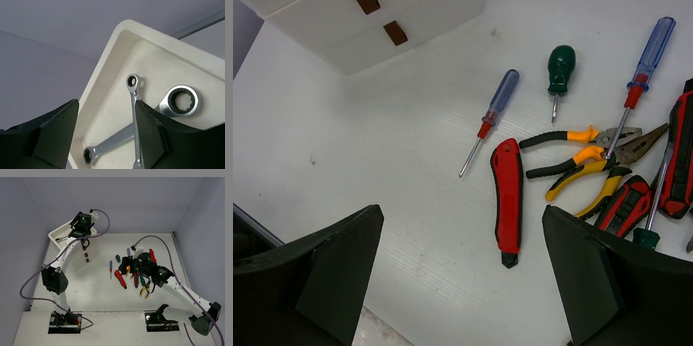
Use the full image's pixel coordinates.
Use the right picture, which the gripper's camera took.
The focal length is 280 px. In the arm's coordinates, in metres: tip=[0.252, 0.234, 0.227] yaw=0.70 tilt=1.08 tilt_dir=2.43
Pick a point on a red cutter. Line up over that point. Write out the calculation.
Red cutter: pixel (507, 198)
Where the gripper would land: (511, 220)
Gap right in the image ≈ -0.003 m
Gap up in the image ≈ 0.027 m
Image right, in the arm's axes = (cos(yaw), sin(yaw)) = (cos(0.70), sin(0.70)) = (0.765, 0.644)
Image up, in the arm's axes = (-sin(yaw), cos(yaw)) = (-0.644, 0.765)
Move = gap right × image right + gap up × image up = -0.003 × (0.765, 0.644) + 0.027 × (-0.644, 0.765) = (-0.020, 0.019) m
New position = tip + move = (0.252, 0.234) + (-0.020, 0.019) = (0.232, 0.253) m
Distance to move = √((-0.020)² + 0.019²) = 0.028 m
Lined up before the move (within 0.02 m)? 0.028 ≥ 0.02, so no
